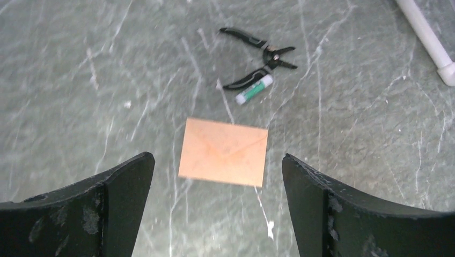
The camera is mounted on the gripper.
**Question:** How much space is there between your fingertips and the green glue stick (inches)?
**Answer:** 13

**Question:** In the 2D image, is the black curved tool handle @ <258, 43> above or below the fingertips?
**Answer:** Above.

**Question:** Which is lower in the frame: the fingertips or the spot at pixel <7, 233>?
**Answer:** The spot at pixel <7, 233>.

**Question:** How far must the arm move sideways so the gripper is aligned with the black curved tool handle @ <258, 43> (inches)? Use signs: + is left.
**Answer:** -3

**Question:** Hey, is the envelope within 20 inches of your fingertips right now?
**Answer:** Yes.

